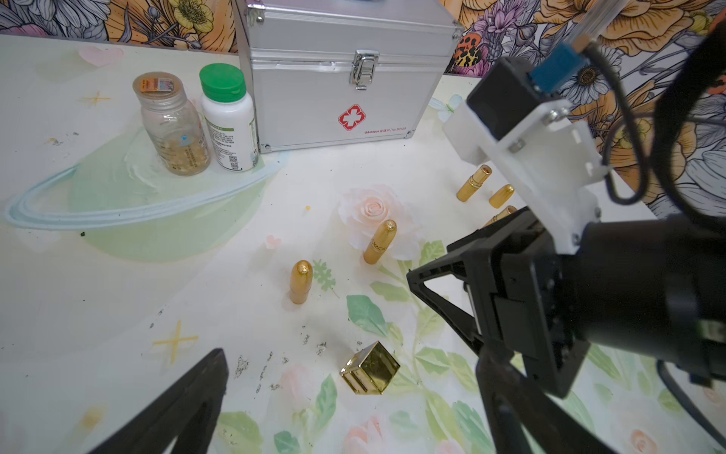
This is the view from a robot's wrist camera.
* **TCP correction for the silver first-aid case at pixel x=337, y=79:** 21 millimeters to the left, then 90 millimeters up
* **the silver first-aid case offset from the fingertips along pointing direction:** 277 millimeters
